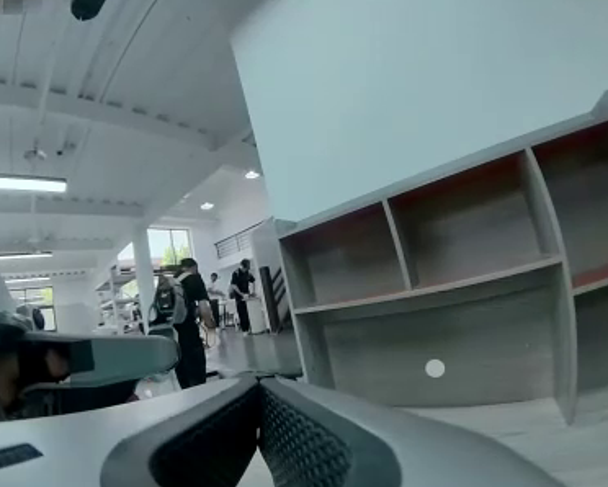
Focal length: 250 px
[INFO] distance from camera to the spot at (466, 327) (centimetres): 55.0
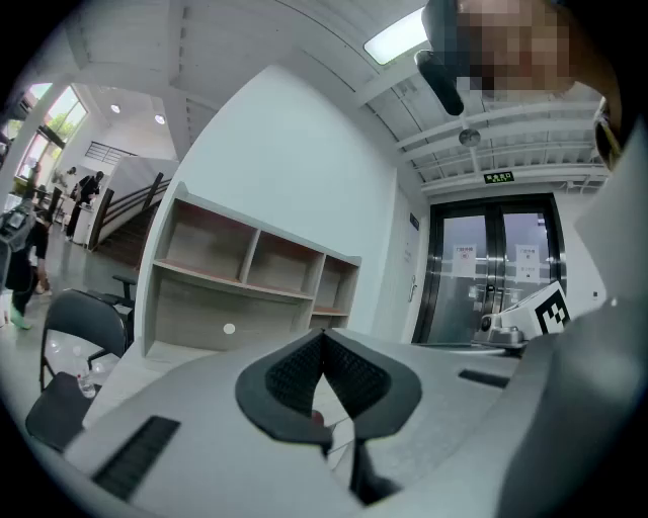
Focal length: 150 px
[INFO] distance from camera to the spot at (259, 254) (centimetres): 65.0
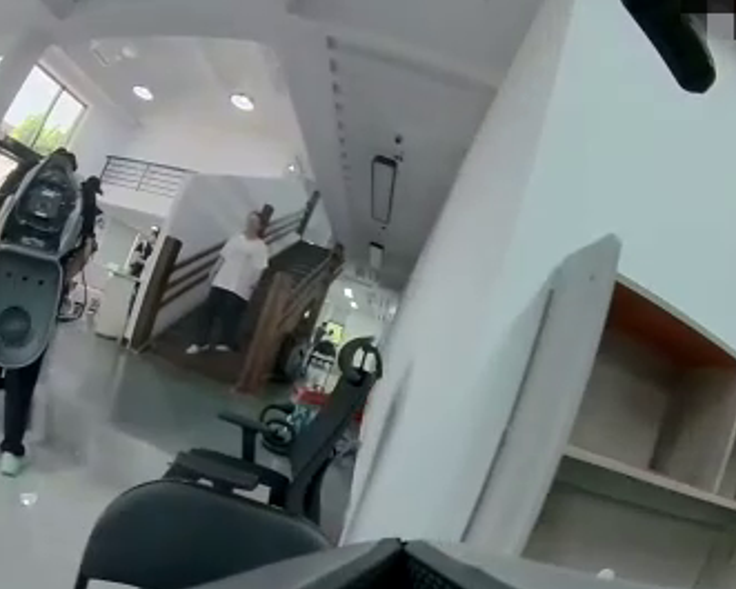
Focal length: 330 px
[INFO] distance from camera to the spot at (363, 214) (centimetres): 456.0
